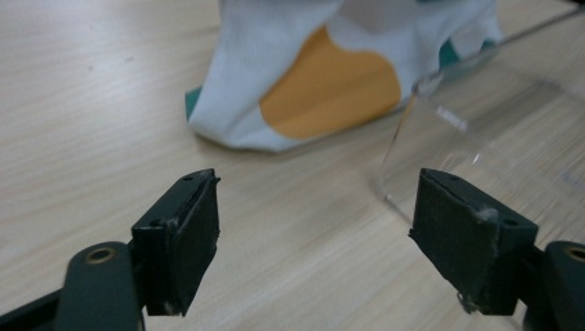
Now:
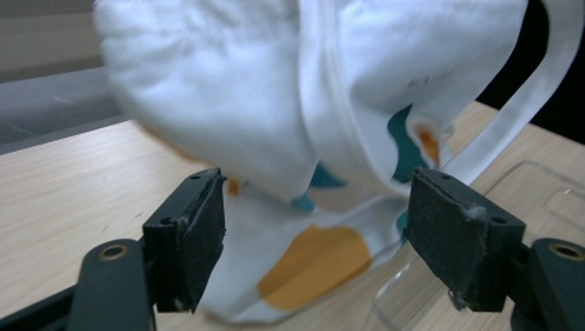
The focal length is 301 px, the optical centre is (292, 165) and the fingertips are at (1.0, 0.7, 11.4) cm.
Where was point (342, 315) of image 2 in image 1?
[360, 158]
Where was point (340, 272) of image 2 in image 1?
[359, 110]
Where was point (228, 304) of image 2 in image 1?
[227, 125]
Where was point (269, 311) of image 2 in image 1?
[276, 137]
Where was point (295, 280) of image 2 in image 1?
[308, 112]
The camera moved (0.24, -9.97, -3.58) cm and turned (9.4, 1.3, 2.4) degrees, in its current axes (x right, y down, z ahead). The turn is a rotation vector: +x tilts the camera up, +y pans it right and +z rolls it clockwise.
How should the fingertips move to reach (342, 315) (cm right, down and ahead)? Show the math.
Same point in image 1: (360, 158)
Lens distortion: small
With the camera's turn undone = (360, 158) rotated by (-9.4, -1.3, -2.4) degrees = (354, 205)
Parallax in y = 205 - 315 = -110 px
Pixels from centre = 205 - 165 = 40 px
Depth = (focal length * move down - pixels from centre * move ahead) / parallax = (301 * (-9.97) - 40 * (-3.58)) / (-110) = (-3000.97 - (-143.2)) / (-110) = -2857.77 / (-110) = 26.0 cm
Right of the camera = (x - centre x) * depth / focal length = (342 - 292) * 26.0 / 301 = 4.3 cm
Down from the camera = (y - centre y) * depth / focal length = (315 - 165) * 26.0 / 301 = 13.0 cm
Offset = (right, down, depth) - fingertips = (4.3, 13.0, 26.0) - (1.0, 0.7, 11.4) = (3.3, 12.3, 14.6) cm
Would closing now pinch that exact spot? no
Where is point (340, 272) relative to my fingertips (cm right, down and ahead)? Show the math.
Same point in image 1: (359, 110)
Lens distortion: small
With the camera's turn undone = (359, 110) rotated by (-9.4, -1.3, -2.4) degrees = (350, 158)
Parallax in y = 158 - 272 = -114 px
Pixels from centre = 158 - 165 = -7 px
Depth = (focal length * move down - pixels from centre * move ahead) / parallax = (301 * (-9.97) - (-7) * (-3.58)) / (-114) = (-3000.97 - 25.06) / (-114) = -3026.03 / (-114) = 26.5 cm
Right of the camera = (x - centre x) * depth / focal length = (340 - 292) * 26.5 / 301 = 4.2 cm
Down from the camera = (y - centre y) * depth / focal length = (272 - 165) * 26.5 / 301 = 9.4 cm
Offset = (right, down, depth) - fingertips = (4.2, 9.4, 26.5) - (1.0, 0.7, 11.4) = (3.2, 8.7, 15.1) cm
Would closing now pinch that exact spot? no
